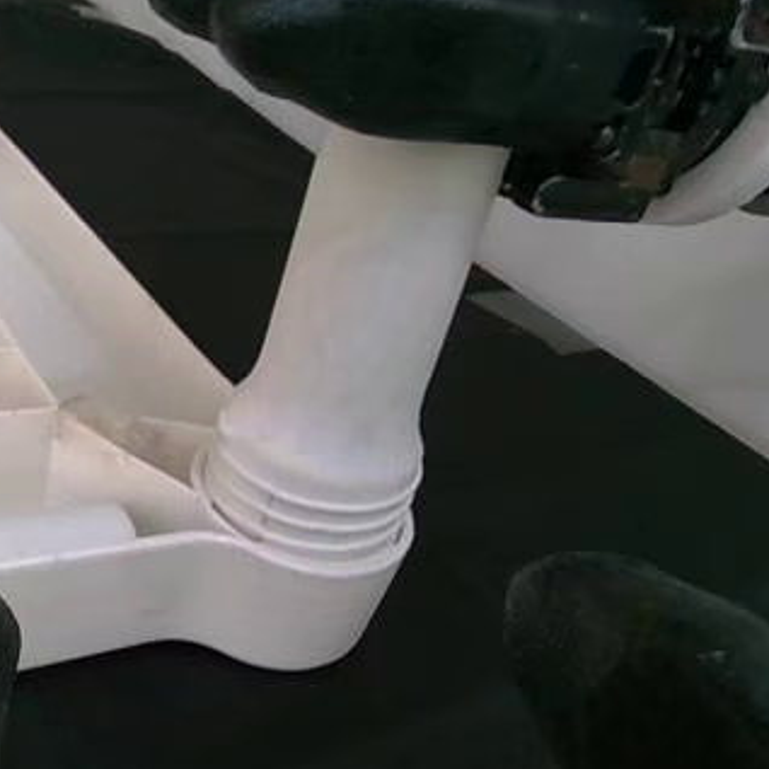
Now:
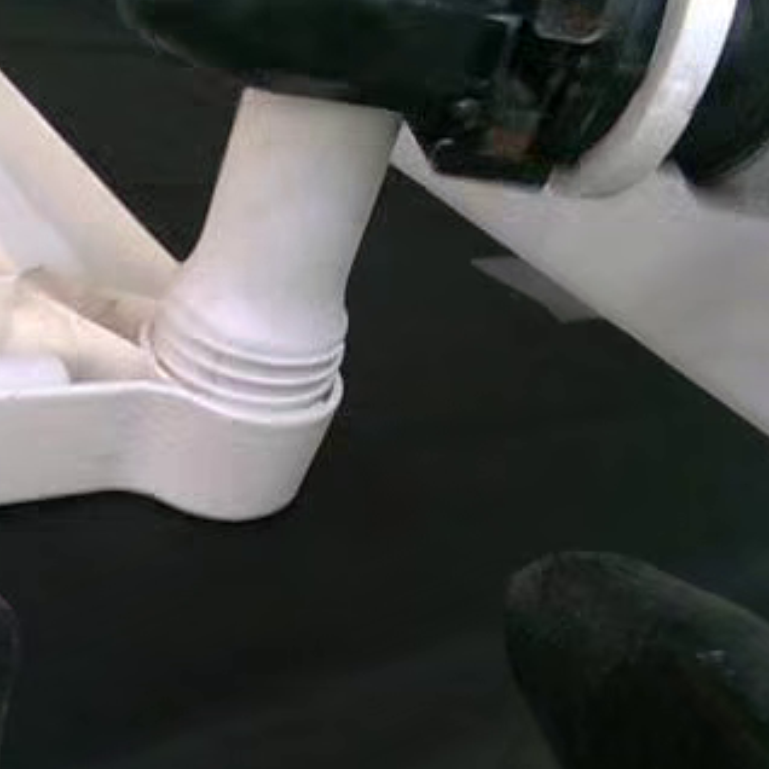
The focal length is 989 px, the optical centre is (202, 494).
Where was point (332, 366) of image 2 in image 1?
[406, 503]
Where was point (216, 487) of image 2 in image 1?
[277, 639]
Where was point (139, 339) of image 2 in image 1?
[190, 478]
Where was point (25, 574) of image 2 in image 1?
[76, 746]
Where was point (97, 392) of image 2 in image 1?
[150, 548]
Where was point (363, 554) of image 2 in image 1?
[434, 699]
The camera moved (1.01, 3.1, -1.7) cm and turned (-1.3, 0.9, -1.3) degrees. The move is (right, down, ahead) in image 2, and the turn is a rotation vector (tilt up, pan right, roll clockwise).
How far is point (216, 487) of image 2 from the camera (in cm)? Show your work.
Match in image 1: (277, 639)
Lens distortion: small
Corrected for the turn = (277, 639) rotated by (1.3, -0.9, 1.3) degrees = (258, 617)
Shift in y = 617 - 487 = 130 px
Pixels from centre = 617 - 494 = 123 px
Depth = (focal length · move down - pixels from centre · move ahead) / shift = (989 · 3.1 - 123 · (-1.7)) / 130 = (3065.9 - (-209.1)) / 130 = 3275 / 130 = 25.2 cm
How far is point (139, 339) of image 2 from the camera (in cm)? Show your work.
Match in image 1: (190, 478)
Lens distortion: small
Corrected for the turn = (190, 478) rotated by (1.3, -0.9, 1.3) degrees = (175, 455)
Shift in y = 455 - 339 = 116 px
Pixels from centre = 455 - 494 = -39 px
Depth = (focal length · move down - pixels from centre · move ahead) / shift = (989 · 3.1 - (-39) · (-1.7)) / 116 = (3065.9 - 66.3) / 116 = 2999.6 / 116 = 25.9 cm
